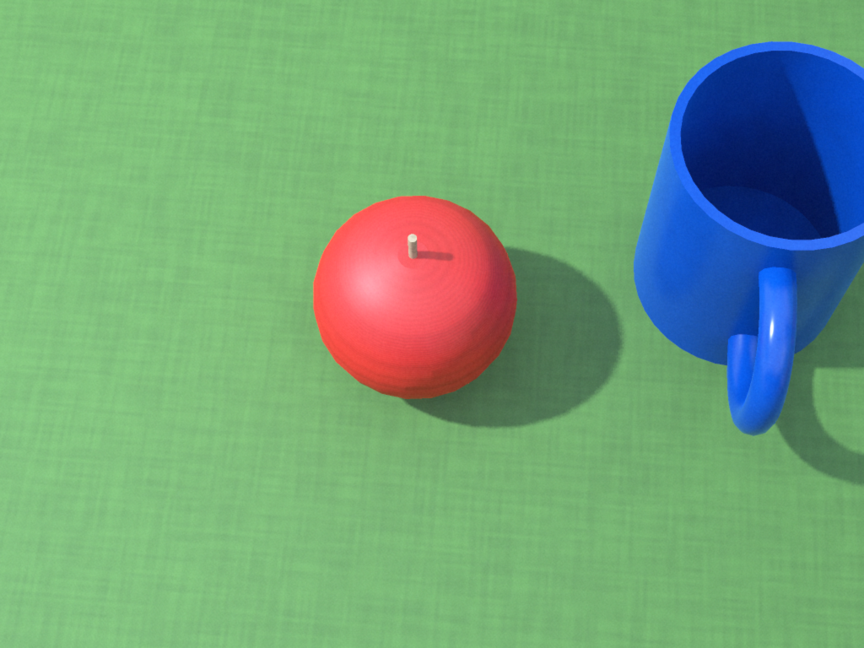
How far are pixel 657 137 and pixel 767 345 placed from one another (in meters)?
0.12

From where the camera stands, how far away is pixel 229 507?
42.8 centimetres

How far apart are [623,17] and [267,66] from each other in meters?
0.12

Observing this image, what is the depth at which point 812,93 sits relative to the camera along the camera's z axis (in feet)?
1.35

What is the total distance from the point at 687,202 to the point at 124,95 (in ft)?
0.68

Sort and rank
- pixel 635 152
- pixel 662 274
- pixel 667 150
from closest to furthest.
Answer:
pixel 667 150 → pixel 662 274 → pixel 635 152

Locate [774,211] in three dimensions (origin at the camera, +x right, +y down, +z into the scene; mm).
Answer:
(111, -37, 462)

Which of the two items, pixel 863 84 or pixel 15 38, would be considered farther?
pixel 15 38

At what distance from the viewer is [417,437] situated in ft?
1.43

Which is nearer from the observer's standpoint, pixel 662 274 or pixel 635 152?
pixel 662 274

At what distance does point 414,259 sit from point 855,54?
0.19 metres

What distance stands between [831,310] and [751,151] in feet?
0.19

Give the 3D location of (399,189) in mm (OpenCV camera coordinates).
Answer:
(-11, -44, 471)

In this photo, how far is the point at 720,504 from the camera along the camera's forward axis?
427 mm

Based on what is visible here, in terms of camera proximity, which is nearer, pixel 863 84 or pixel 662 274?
pixel 863 84

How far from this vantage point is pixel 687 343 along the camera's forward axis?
0.44 metres

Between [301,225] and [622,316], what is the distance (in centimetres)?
10.8

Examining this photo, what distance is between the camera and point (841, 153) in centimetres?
42.2

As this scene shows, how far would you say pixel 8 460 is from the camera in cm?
43.4

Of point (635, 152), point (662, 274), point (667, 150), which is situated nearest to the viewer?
point (667, 150)

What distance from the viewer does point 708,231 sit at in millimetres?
381

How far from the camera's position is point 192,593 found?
417 millimetres

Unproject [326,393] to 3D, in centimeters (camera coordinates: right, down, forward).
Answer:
(-3.3, 2.2, 44.2)
